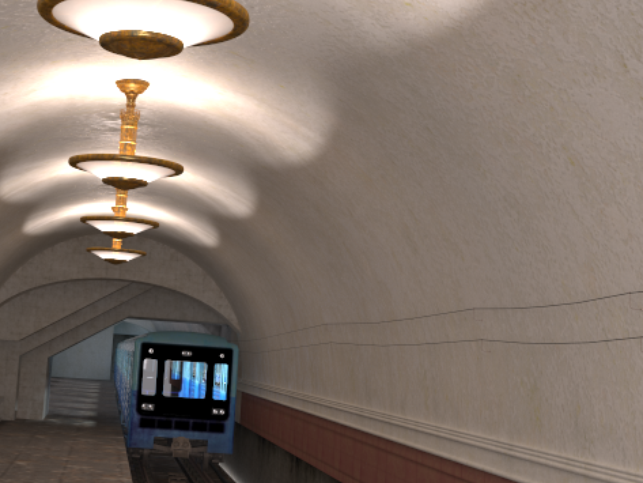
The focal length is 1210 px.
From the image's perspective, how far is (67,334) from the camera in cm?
2658

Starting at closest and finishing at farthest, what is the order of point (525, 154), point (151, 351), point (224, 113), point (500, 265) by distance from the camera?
point (525, 154) → point (500, 265) → point (224, 113) → point (151, 351)

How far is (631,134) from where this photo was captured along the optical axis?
5862mm

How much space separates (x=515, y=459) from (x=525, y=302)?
122cm

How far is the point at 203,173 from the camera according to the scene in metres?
14.6

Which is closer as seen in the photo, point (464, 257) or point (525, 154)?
point (525, 154)

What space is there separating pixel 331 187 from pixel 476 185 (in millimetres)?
3341

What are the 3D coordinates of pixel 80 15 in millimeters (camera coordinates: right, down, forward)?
(-1098, -1034, 5403)

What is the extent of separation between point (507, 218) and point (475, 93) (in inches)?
45.3

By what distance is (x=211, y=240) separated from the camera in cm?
2010

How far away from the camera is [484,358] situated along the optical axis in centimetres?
935

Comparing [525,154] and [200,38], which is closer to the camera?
[200,38]

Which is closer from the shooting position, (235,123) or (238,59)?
(238,59)

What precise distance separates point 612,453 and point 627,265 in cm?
123

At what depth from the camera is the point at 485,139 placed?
7.43m

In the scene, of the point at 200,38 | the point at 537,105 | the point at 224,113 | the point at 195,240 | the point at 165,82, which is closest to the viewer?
the point at 200,38

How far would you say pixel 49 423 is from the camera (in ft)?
82.9

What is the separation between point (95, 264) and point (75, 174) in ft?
29.2

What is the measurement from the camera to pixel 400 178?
9.41m

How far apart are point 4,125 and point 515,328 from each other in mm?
5354

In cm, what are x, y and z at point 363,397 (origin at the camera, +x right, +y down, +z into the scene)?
(45, 174, 1372)

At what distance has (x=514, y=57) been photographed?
20.7ft

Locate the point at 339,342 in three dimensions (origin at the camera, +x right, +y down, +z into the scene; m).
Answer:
(0.20, 1.21, 14.82)
